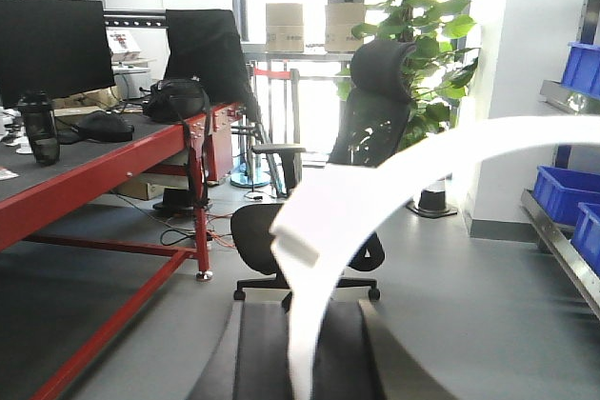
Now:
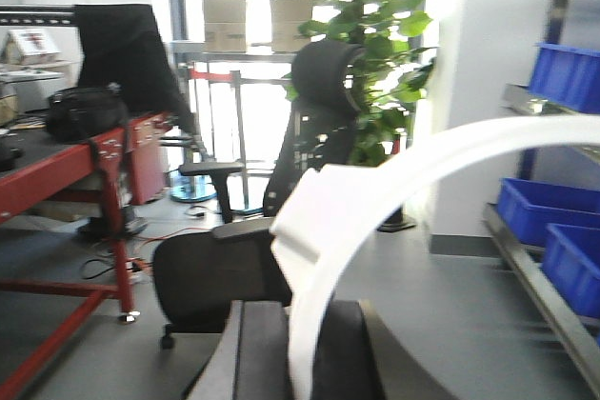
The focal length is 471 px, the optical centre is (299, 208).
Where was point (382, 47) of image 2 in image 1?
[429, 47]
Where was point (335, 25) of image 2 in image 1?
[385, 27]
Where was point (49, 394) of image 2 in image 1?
[143, 330]
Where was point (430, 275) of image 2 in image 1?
[469, 255]
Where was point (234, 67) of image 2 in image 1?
[292, 65]
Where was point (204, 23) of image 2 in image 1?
[265, 26]
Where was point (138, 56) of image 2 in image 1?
[219, 54]
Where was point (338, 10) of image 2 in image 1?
[387, 14]
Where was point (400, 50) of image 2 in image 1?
[445, 51]
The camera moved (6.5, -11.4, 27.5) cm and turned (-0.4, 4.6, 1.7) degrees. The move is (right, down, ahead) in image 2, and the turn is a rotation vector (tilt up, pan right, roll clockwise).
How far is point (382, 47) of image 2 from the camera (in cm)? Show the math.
Same point in image 1: (429, 47)
Lens distortion: small
Without the rotation = (429, 47) rotated by (0.4, -4.6, -1.7) degrees = (385, 43)
Parallax in y = 43 - 47 = -4 px, too small to triangulate
Depth by eye ≈ 241.5 cm
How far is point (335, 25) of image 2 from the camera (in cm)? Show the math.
Same point in image 1: (385, 27)
Lens distortion: small
Without the rotation = (385, 27) rotated by (0.4, -4.6, -1.7) degrees = (341, 23)
Parallax in x = 341 - 335 = 6 px, too small to triangulate
Depth by eye ≈ 247.4 cm
